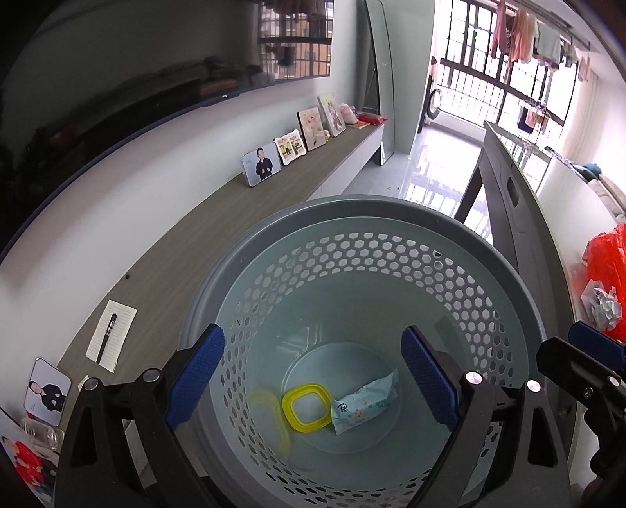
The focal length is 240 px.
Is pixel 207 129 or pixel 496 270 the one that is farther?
pixel 207 129

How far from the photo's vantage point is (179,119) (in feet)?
1.67

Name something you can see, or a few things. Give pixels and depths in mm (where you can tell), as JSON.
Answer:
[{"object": "grey perforated bin", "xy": [363, 250], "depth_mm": 235}, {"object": "yellow square ring", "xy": [305, 407]}, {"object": "pale blue wipes packet", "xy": [366, 400]}, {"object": "notepad", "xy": [114, 335], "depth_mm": 403}]

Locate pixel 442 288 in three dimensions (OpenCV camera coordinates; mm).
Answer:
(134, 29, 225)

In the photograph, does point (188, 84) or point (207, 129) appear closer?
point (188, 84)

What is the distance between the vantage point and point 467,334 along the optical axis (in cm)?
20.4

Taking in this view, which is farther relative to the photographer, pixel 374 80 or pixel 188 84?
pixel 374 80

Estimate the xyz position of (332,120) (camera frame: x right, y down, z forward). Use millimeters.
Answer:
(98, -742, 1112)

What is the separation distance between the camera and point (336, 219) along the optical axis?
210mm

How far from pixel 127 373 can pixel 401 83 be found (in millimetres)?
2390

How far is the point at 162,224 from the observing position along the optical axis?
610mm

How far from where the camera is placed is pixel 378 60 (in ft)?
3.96

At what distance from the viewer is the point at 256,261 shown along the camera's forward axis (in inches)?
7.06

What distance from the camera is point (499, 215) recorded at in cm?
42.0

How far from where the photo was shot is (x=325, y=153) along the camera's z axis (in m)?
1.00

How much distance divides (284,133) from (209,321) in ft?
3.47

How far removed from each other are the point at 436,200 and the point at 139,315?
176.2 cm

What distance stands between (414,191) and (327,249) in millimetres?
1599
